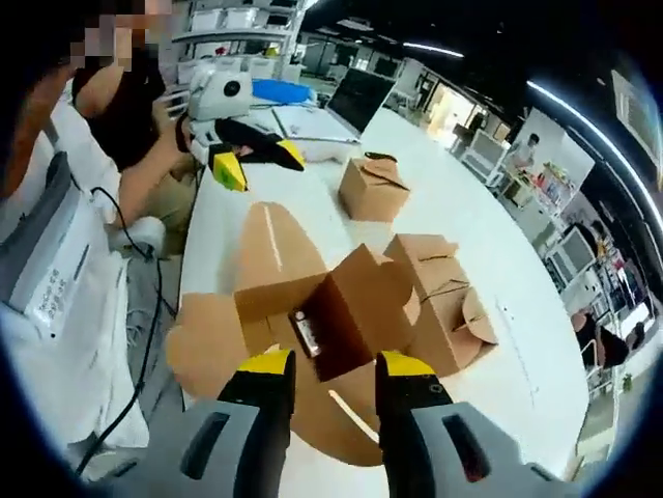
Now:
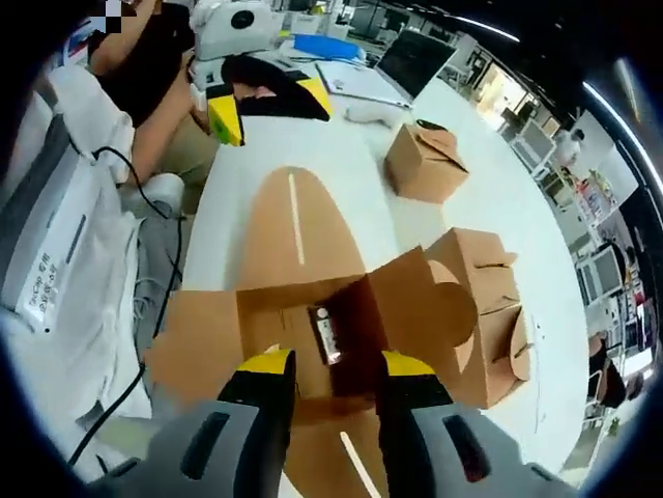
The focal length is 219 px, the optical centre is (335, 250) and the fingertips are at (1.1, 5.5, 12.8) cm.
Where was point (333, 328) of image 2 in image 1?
[311, 326]
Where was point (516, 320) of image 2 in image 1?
[466, 295]
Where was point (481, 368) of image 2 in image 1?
[443, 338]
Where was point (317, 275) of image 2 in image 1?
[293, 277]
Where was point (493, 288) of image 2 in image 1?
[440, 275]
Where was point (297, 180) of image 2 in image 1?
[271, 211]
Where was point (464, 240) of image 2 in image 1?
[408, 241]
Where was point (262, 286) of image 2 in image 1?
[256, 285]
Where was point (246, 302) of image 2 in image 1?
[239, 306]
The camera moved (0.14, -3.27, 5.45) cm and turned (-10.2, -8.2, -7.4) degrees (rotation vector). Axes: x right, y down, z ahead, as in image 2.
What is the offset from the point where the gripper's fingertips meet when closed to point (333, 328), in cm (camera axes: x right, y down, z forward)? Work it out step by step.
Match in image 1: (311, 326)
Lens distortion: small
Corrected for the turn = (311, 326) rotated by (10.2, 8.2, 7.4) degrees = (336, 283)
Shift in y = 283 - 328 = -45 px
Pixels from centre = 283 - 250 = 33 px
Depth = (focal length · move down - pixels from centre · move ahead) / shift = (219 · (-3.27) - 33 · 5.45) / (-45) = (-716.13 - 179.85) / (-45) = -895.98 / (-45) = 19.9 cm
Right of the camera ≈ -0.2 cm
Down from the camera ≈ 7.4 cm
Offset = (right, down, depth) - fingertips = (-0.2, 7.4, 19.9) - (1.1, 5.5, 12.8) = (-1.3, 1.9, 7.1) cm
Is that point where the fingertips would close? no
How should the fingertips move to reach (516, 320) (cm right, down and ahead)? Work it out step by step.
Match in image 1: (466, 295)
Lens distortion: too large to triangulate
Estimated depth ≈ 17.1 cm
Right of the camera ≈ 20.2 cm
Down from the camera ≈ 7.7 cm
Offset = (right, down, depth) - fingertips = (20.2, 7.7, 17.1) - (1.1, 5.5, 12.8) = (19.1, 2.2, 4.3) cm
Is that point where the fingertips would close? no
